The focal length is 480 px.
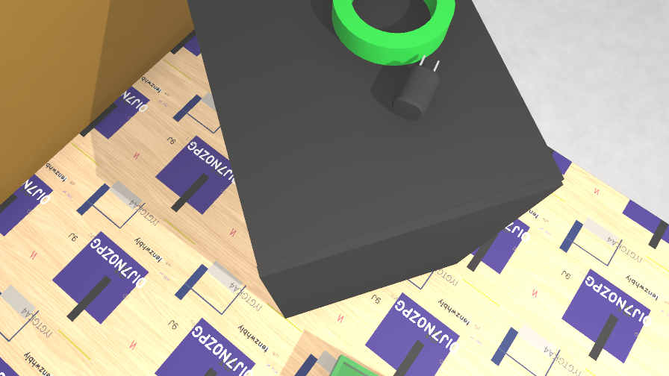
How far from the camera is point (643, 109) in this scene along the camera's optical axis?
181.4 centimetres

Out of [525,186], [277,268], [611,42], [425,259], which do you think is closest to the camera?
[277,268]

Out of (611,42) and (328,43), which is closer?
(328,43)

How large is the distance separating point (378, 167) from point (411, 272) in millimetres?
265

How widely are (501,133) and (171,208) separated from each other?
19.08 inches

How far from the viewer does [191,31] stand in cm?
80.6

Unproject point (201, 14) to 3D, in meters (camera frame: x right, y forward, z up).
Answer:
(-0.121, 0.434, 0.158)

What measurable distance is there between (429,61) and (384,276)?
0.849 feet

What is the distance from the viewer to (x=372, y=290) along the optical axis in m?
0.66

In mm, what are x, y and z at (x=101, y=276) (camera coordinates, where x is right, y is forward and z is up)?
(-321, 658, -122)

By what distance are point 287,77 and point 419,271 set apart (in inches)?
13.21

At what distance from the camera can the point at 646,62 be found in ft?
6.21

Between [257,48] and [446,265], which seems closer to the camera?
[257,48]

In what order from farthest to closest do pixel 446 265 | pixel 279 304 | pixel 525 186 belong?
1. pixel 446 265
2. pixel 279 304
3. pixel 525 186

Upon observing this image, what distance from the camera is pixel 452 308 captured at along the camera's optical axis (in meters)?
0.66

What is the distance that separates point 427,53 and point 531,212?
1.291 feet

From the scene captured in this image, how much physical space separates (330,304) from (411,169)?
1.074 ft

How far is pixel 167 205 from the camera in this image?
0.70 metres

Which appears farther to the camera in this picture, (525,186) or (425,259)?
(425,259)

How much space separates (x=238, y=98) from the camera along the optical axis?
1.328ft

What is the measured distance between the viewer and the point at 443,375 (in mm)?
628

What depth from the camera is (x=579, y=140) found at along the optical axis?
175.7 cm

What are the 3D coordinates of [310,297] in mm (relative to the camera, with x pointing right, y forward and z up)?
(-27, 530, -121)
